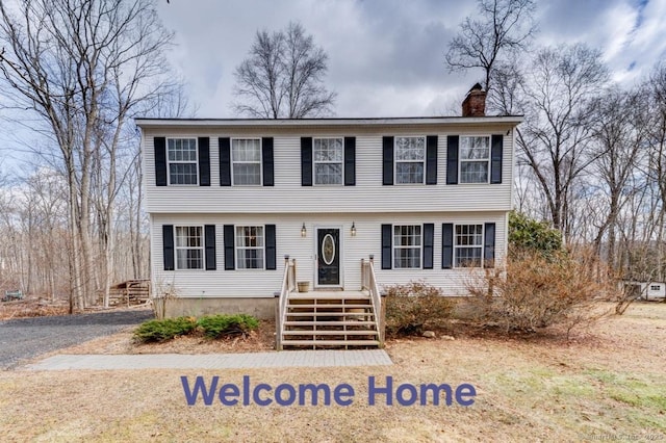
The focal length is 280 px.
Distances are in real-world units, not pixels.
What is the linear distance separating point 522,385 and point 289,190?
7.33m

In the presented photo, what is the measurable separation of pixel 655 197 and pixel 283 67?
25.2 metres

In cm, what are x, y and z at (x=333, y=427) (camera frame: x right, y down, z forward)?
(1, 259, 352)

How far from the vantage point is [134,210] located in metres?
22.1

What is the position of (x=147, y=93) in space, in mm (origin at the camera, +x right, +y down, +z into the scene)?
(-10257, -7097, 15492)

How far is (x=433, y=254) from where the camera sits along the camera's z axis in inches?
361

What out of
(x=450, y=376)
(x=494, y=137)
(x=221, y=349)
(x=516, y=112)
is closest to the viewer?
(x=450, y=376)

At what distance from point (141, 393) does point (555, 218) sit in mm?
21397

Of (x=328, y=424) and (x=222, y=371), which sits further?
(x=222, y=371)

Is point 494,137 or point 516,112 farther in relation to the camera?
point 516,112

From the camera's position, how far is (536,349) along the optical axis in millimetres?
6441

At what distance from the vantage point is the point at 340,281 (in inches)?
364

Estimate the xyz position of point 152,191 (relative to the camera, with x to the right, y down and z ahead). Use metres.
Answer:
(-5.68, -0.93, 8.82)

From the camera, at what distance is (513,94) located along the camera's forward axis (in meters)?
17.9

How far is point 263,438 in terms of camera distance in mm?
3338

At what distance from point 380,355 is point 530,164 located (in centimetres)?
1779

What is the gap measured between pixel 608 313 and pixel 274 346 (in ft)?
30.1

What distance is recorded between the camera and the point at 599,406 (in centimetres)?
399

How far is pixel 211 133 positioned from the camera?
8922 millimetres

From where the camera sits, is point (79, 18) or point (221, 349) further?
point (79, 18)

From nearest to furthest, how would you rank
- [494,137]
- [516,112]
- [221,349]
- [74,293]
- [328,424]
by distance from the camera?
[328,424], [221,349], [494,137], [74,293], [516,112]

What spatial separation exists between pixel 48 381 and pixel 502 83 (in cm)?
2316

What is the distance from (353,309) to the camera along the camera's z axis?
28.5 feet
